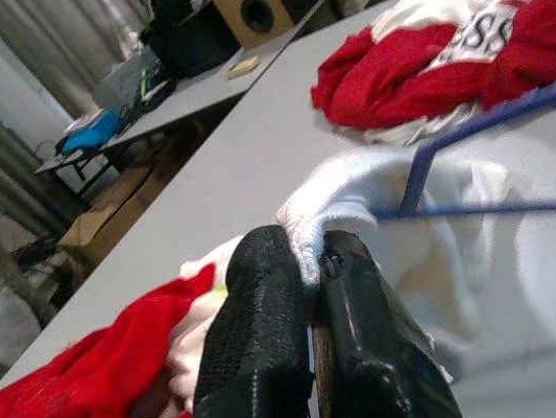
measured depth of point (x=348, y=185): 102 millimeters
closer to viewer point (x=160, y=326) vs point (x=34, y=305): point (x=160, y=326)
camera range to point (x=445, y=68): 476 millimeters
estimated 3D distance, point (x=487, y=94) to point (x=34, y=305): 1281 millimeters
